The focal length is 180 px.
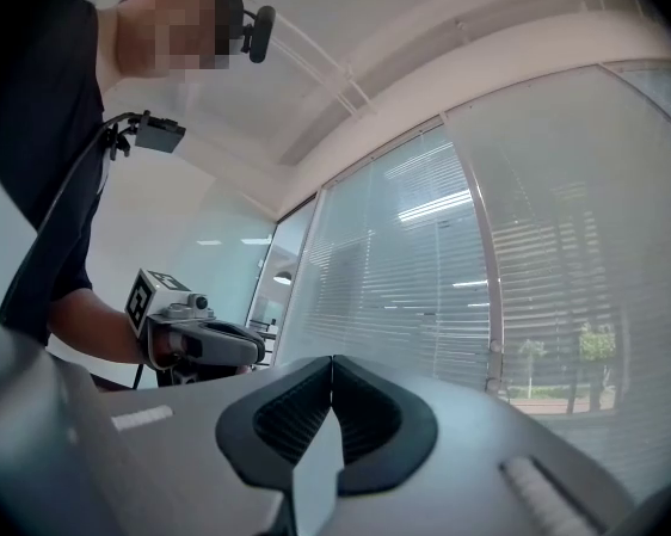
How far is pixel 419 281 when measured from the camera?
57.9cm

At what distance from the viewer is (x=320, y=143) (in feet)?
6.679

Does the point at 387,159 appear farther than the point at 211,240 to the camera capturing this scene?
No

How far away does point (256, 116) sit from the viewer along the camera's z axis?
1.725 m

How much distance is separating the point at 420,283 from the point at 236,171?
8.086 ft

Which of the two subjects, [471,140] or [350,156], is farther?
[350,156]

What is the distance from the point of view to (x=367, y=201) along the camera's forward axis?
950 mm

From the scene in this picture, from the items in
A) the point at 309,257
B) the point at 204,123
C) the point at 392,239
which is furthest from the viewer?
the point at 204,123

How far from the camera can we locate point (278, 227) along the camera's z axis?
6.715ft

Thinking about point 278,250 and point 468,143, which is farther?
point 278,250

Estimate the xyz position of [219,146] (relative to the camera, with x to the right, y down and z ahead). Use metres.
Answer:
(-1.500, -1.575, 1.833)

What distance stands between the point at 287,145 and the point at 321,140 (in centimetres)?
47.5

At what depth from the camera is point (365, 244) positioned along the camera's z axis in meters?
0.842

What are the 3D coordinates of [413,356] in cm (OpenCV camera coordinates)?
(24.1, 27.2, 49.9)

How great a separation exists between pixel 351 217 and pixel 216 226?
4.557 feet

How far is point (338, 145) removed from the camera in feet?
5.147

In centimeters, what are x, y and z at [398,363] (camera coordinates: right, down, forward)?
(20.1, 30.6, 52.3)

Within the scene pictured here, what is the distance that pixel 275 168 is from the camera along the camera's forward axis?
7.769 ft

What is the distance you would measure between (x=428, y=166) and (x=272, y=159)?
236.8 cm

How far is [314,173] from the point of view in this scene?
1.693 metres

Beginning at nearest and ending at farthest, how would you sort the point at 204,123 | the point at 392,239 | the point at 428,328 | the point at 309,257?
the point at 428,328, the point at 392,239, the point at 309,257, the point at 204,123

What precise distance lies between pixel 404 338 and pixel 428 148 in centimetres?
87.1

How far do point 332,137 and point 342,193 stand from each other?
1.142 m
